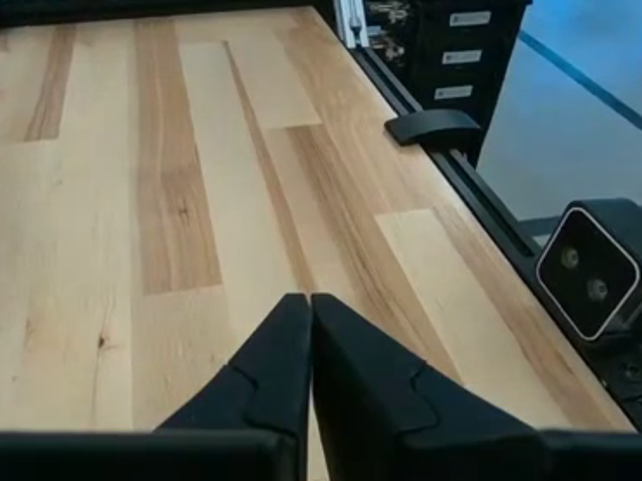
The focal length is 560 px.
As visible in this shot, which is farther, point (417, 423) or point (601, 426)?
point (601, 426)

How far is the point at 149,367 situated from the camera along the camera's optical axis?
9.73 inches

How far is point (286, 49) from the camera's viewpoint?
0.530 metres

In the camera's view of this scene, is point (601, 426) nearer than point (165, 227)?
Yes

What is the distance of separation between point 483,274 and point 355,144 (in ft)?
0.469

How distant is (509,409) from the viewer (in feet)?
0.805

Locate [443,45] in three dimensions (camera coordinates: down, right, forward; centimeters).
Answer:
(-23.7, 14.7, 69.4)

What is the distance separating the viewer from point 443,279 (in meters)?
0.304

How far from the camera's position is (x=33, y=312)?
26.5 centimetres

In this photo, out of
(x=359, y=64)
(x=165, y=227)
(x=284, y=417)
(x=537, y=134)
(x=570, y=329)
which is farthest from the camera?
(x=537, y=134)

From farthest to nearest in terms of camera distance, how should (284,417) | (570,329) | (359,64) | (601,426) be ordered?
(359,64)
(570,329)
(601,426)
(284,417)

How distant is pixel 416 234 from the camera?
33.1 centimetres

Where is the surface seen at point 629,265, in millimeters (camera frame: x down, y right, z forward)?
(10, 121, 235)

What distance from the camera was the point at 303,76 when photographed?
0.484 meters

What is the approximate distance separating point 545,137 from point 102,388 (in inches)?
93.34

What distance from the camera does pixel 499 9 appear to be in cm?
68.1

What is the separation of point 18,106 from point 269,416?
0.449m

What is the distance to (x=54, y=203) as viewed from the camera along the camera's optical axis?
0.332 metres

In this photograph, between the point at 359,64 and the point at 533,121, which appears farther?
the point at 533,121

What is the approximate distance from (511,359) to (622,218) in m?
0.077

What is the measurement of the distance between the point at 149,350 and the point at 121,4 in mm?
450

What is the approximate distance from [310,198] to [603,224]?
0.164 m

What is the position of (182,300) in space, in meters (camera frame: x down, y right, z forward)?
(0.030, -0.071, 0.280)
